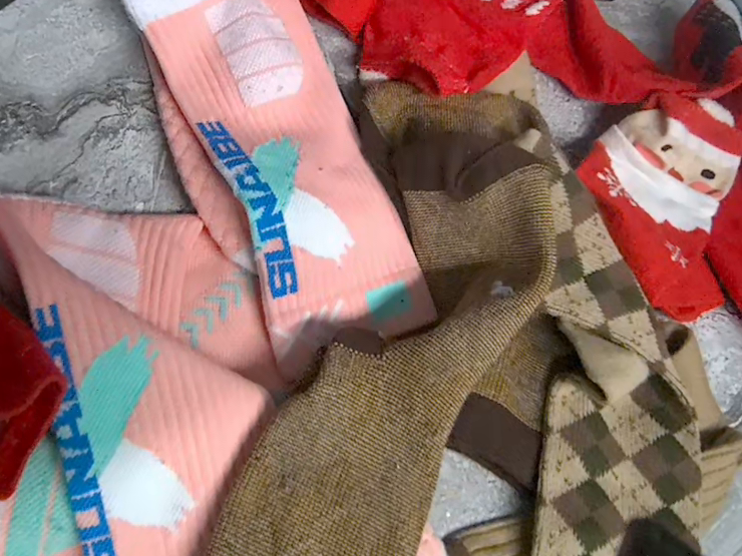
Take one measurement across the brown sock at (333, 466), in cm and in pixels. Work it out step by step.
Real span ≈ 6.9 cm
Edges: (260, 434), (428, 509)
Span in the image = √((428 - 260)² + (509 - 434)²) = 184 px
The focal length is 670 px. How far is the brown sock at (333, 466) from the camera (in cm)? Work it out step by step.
Depth = focal length · real span / span in the image = 670 · 6.9 / 184 = 25.1 cm
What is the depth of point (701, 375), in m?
0.331
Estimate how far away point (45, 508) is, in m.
0.239
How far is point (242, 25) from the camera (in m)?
0.335
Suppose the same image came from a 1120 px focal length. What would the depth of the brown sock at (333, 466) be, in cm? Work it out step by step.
Depth = focal length · real span / span in the image = 1120 · 6.9 / 184 = 42.0 cm
